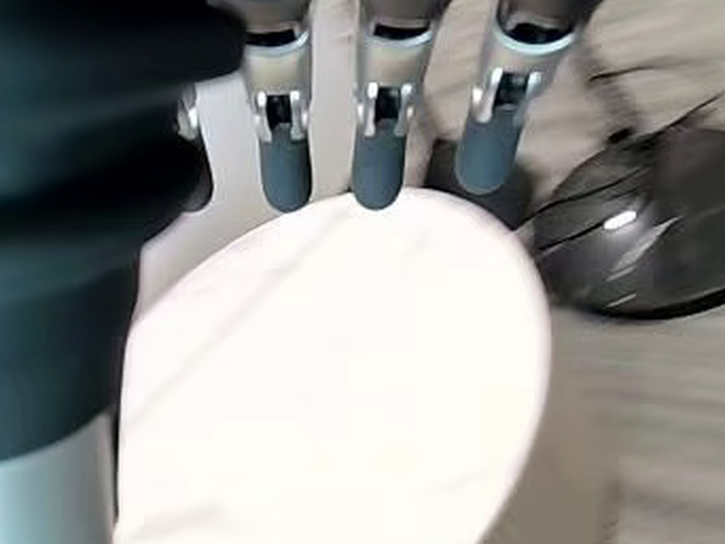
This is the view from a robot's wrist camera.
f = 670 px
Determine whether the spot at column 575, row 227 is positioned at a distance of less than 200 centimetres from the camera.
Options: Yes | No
Yes
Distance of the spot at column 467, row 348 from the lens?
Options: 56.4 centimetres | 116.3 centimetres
56.4 centimetres
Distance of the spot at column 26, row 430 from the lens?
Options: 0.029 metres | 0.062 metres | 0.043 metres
0.062 metres
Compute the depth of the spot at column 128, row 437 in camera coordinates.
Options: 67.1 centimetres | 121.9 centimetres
67.1 centimetres
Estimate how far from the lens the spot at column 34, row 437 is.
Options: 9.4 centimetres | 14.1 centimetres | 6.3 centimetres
6.3 centimetres
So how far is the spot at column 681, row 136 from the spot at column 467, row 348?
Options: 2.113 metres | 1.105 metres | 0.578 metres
0.578 metres
